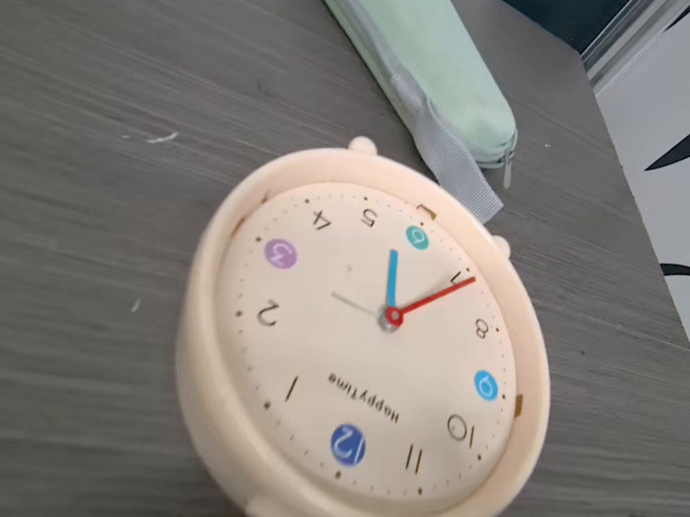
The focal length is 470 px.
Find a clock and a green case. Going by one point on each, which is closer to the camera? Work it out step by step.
Clock: pixel (369, 348), depth ≈ 14.8 cm
Green case: pixel (406, 23), depth ≈ 24.6 cm
Depths: 14.8 < 24.6
Answer: clock
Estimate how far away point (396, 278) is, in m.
0.168
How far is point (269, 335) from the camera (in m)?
0.133
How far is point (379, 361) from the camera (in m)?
0.148
